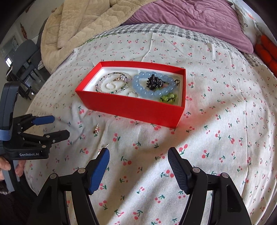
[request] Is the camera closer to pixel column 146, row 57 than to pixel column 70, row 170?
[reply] No
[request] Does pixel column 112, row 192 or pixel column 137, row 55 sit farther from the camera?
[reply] pixel column 137, row 55
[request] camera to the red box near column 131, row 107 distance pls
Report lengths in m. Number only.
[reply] 0.153
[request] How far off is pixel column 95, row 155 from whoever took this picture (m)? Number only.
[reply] 0.163
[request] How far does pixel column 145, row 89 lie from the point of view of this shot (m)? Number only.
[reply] 0.167
